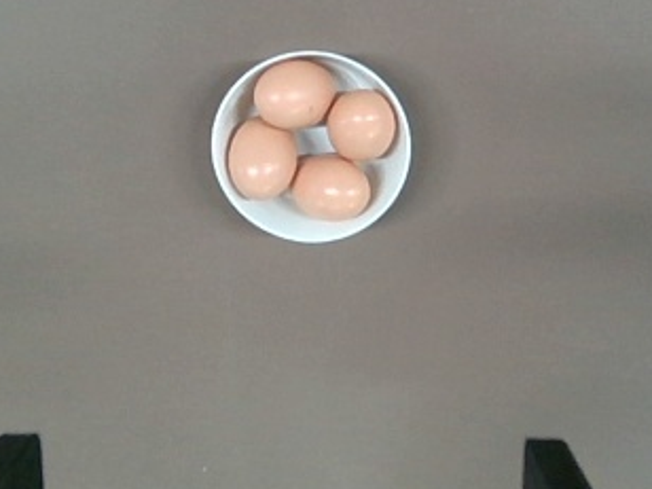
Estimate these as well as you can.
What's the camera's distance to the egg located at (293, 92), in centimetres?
47.6 cm or so.
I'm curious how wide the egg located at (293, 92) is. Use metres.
Something like 0.046 m.
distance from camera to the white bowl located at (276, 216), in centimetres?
50.8 cm, roughly.
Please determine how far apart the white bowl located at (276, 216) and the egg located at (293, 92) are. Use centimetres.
roughly 8.2 cm
